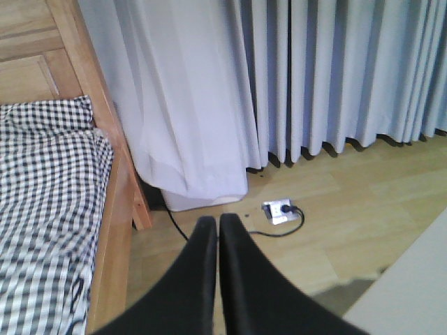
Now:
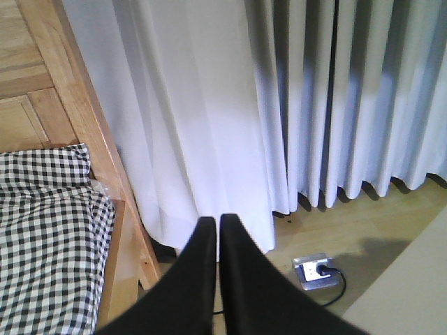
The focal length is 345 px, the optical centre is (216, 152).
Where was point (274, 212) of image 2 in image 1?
[248, 168]
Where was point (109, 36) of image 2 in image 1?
[106, 10]
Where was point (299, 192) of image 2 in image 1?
[270, 152]
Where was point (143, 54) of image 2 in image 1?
[134, 23]
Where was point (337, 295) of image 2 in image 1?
[297, 226]
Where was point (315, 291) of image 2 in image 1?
[279, 225]
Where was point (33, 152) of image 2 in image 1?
[47, 102]
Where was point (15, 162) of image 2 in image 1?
[33, 109]
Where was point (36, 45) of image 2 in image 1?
[51, 13]
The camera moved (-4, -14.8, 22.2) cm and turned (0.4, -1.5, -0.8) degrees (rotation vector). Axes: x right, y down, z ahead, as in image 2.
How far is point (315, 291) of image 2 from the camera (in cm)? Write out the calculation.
In image 1: (279, 225)
Lens distortion: small
Corrected for the turn = (279, 225) rotated by (-0.4, 1.5, 0.8) degrees = (287, 229)
Shift in y = 229 - 291 = -62 px
Pixels from centre = 229 - 152 = 77 px
Depth = (focal length · move down - pixels from centre · move ahead) / shift = (345 · (-14.8) - 77 · 22.2) / (-62) = (-5106 - 1709.4) / (-62) = -6815.4 / (-62) = 109.9 cm
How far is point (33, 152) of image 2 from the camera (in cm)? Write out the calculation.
In image 1: (47, 102)
Lens distortion: small
Corrected for the turn = (47, 102) rotated by (-0.4, 1.5, 0.8) degrees = (59, 103)
Shift in y = 103 - 152 = -49 px
Pixels from centre = 103 - 152 = -49 px
Depth = (focal length · move down - pixels from centre · move ahead) / shift = (345 · (-14.8) - (-49) · 22.2) / (-49) = (-5106 - (-1087.8)) / (-49) = -4018.2 / (-49) = 82.0 cm
